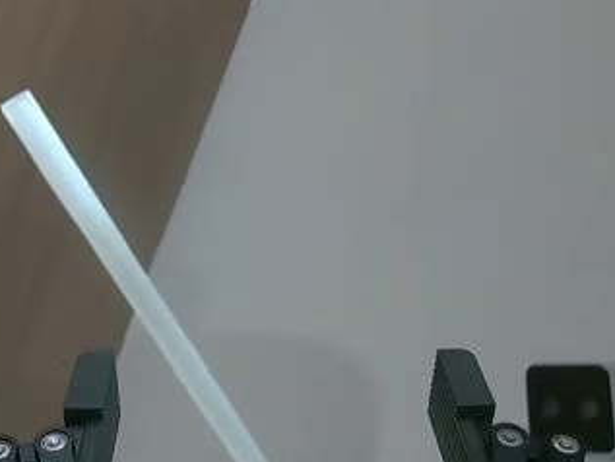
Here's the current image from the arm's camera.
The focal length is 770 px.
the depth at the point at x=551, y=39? The point at x=551, y=39 sits about 28.3 inches away.
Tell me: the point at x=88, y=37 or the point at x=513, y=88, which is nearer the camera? The point at x=88, y=37 is nearer.
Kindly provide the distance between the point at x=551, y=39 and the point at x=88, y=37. 16.5 inches
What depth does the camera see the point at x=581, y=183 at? It's 27.6 inches away.
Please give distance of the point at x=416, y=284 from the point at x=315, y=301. Approximately 4.1 inches.
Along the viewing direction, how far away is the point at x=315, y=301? Around 30.5 inches.
